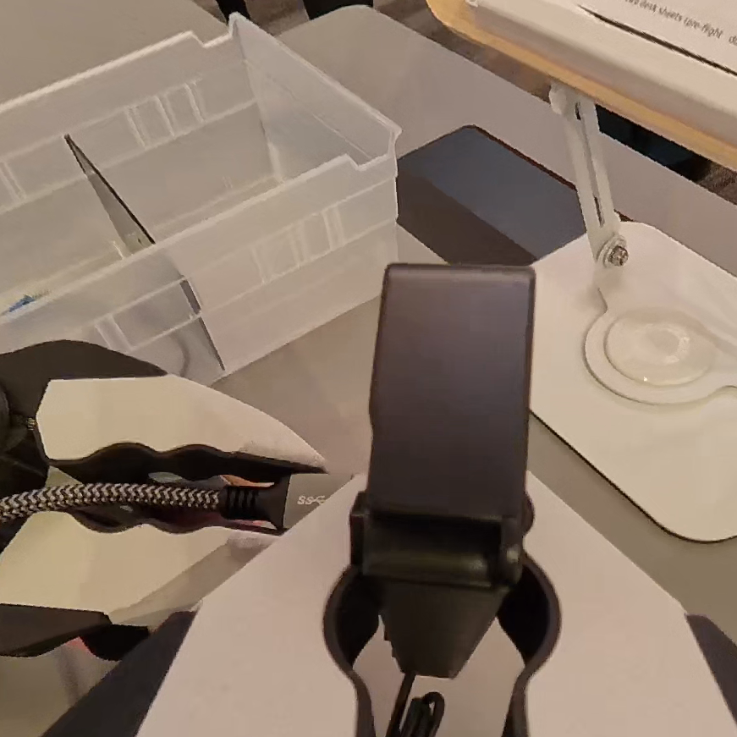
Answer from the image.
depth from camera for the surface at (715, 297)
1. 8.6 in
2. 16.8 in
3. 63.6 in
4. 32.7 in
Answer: 2.
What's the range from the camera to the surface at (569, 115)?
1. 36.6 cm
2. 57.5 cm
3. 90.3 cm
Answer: 1.
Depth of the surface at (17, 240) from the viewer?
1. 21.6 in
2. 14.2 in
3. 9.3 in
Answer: 1.
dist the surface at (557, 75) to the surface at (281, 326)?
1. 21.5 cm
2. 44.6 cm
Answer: 1.
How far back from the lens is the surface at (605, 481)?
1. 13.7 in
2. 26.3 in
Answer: 1.
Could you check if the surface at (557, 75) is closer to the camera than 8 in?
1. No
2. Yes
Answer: 1.
